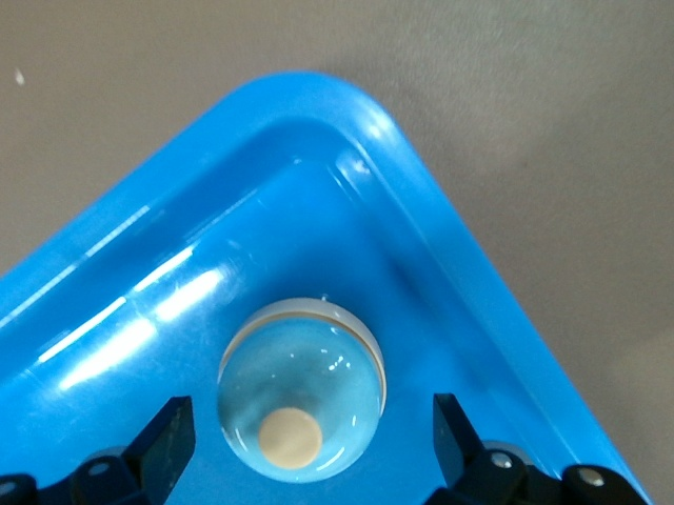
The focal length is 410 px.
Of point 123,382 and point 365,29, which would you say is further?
point 123,382

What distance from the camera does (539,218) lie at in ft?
0.51

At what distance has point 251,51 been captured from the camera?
0.483ft

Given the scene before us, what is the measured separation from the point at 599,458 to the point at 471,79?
139 mm

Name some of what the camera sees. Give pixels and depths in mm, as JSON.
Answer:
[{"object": "cream button", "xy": [291, 439], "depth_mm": 125}, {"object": "blue tray", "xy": [158, 275], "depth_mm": 160}]

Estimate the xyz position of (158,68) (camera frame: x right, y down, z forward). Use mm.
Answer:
(-67, -69, 150)

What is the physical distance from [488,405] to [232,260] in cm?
11.9

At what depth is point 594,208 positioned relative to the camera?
0.15m

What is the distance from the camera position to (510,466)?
0.10 m

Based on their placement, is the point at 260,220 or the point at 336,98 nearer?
the point at 336,98

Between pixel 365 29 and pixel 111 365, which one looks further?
pixel 111 365

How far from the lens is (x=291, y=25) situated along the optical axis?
145 mm

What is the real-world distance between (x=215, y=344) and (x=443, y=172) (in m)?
0.11

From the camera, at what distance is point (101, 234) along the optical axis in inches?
4.91

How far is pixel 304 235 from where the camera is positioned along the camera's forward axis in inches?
6.15

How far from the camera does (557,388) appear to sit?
0.13 meters

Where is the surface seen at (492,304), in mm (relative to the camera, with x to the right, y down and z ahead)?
(48, 16, 129)

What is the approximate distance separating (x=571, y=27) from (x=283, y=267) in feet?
0.44
